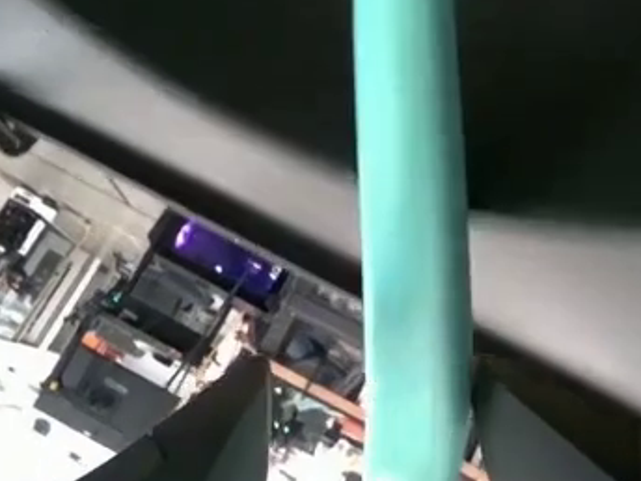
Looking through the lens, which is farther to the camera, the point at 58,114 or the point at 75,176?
the point at 75,176

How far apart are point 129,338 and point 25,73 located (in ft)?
8.469

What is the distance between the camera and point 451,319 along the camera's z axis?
0.375 feet

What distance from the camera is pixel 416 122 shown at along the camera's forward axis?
0.375 ft

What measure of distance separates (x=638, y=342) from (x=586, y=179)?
162 millimetres

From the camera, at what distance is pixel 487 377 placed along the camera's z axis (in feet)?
0.313

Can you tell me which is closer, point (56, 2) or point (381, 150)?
point (381, 150)

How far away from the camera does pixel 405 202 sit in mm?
114

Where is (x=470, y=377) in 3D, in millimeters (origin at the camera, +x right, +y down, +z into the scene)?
(29, 27, 117)

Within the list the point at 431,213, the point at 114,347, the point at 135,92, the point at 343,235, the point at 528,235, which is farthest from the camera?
the point at 114,347

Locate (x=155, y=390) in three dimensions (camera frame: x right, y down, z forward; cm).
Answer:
(-76.4, 69.7, 275.2)

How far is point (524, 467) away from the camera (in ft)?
0.270

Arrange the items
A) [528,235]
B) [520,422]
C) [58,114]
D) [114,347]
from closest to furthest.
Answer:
[520,422]
[528,235]
[58,114]
[114,347]

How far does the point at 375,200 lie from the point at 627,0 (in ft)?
0.271

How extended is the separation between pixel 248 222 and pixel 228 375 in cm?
41.0

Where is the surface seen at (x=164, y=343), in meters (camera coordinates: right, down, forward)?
(-0.747, 0.499, 2.870)

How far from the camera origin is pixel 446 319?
0.373ft

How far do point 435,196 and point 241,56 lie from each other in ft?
0.579

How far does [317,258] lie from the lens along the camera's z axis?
498 mm

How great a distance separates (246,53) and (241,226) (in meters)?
0.254

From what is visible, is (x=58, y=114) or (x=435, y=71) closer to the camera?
(x=435, y=71)

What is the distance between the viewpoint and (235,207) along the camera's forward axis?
495 mm

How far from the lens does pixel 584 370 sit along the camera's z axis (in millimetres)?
429
